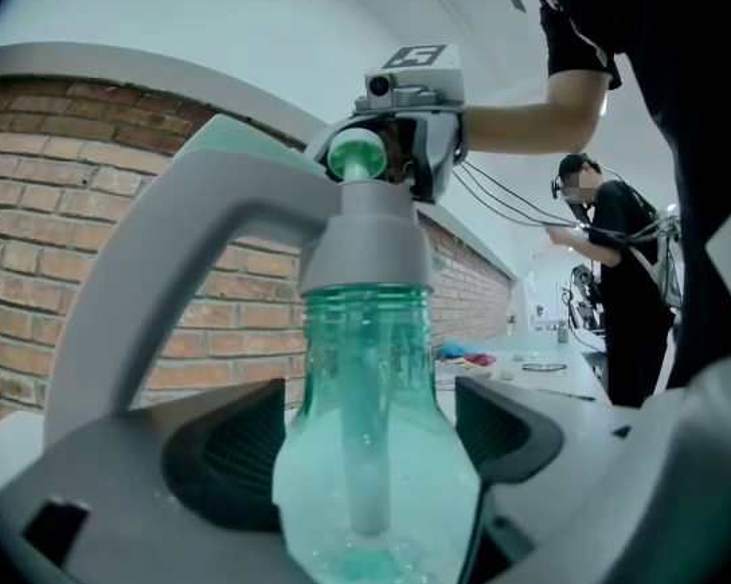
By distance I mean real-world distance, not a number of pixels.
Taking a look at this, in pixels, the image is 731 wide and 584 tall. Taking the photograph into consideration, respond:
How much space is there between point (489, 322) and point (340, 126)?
5.983 ft

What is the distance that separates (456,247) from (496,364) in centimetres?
73.6

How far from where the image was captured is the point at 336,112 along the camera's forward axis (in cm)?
42.3

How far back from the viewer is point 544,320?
10.758 ft

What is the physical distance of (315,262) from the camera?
0.257 feet

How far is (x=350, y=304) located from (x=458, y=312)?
3.842 ft

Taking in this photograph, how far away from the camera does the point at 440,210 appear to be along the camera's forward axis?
807 mm

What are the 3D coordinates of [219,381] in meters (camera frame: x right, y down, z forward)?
(-0.283, 0.176, 0.333)

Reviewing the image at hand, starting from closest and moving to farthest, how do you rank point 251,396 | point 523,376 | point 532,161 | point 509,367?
point 251,396 → point 523,376 → point 509,367 → point 532,161

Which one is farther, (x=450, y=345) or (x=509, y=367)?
(x=450, y=345)

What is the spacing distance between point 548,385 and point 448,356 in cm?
45.4

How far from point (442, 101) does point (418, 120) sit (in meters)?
0.04

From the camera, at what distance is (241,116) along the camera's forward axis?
0.36 m

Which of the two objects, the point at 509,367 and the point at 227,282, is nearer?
the point at 227,282

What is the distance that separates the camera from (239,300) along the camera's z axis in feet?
1.25

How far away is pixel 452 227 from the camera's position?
0.98 meters

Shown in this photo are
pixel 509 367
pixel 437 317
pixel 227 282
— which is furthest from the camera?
pixel 437 317

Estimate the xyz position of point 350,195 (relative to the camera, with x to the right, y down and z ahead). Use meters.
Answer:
(-0.007, -0.041, 0.080)

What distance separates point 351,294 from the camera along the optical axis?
0.08m

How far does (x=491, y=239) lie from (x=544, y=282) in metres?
3.43

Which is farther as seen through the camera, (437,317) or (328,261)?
(437,317)

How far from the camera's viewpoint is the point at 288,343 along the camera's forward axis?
442 millimetres

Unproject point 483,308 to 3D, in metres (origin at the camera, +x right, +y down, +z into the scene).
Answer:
(0.927, 0.135, 1.458)
